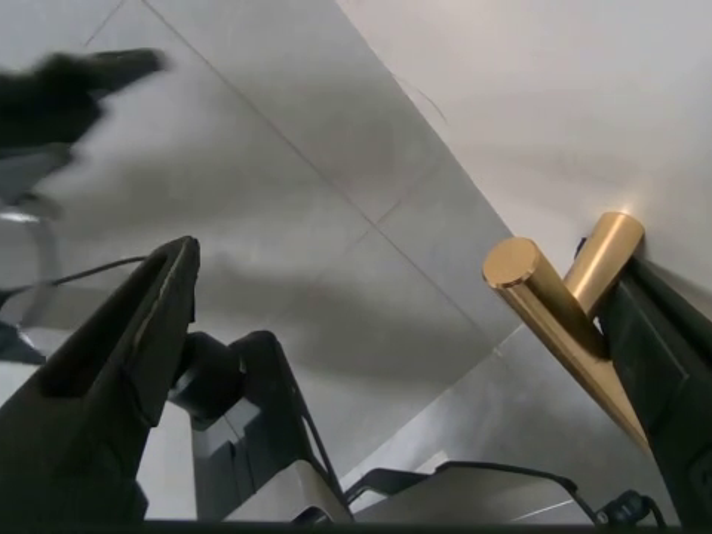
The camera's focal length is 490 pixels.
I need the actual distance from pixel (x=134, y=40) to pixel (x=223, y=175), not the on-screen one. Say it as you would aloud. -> fifteen centimetres
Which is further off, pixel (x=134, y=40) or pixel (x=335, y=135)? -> pixel (x=335, y=135)
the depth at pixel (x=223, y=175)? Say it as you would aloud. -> fifty-four centimetres
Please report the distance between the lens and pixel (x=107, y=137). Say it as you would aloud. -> forty-nine centimetres
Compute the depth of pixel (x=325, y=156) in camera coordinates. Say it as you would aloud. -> fifty-four centimetres
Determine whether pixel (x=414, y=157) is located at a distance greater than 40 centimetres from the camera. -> yes
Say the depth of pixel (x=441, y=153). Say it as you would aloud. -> fifty-six centimetres
